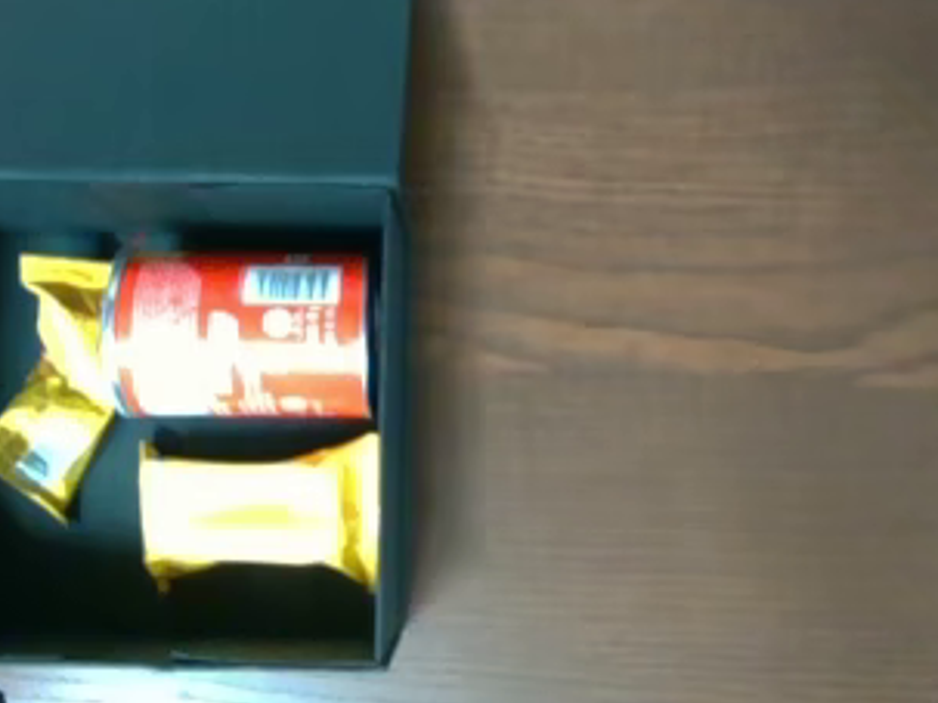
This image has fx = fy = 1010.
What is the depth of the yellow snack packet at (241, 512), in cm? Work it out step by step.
Physical size ~ 9.8 cm
Opposite edges: (143, 512), (379, 512)
Apparent size = 379 - 143 = 236 px
Depth = focal length * physical size / apparent size = 1010 * 9.8 / 236 = 41.9 cm
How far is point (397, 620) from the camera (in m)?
0.43
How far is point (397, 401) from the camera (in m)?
0.41
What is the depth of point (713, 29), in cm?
46.3
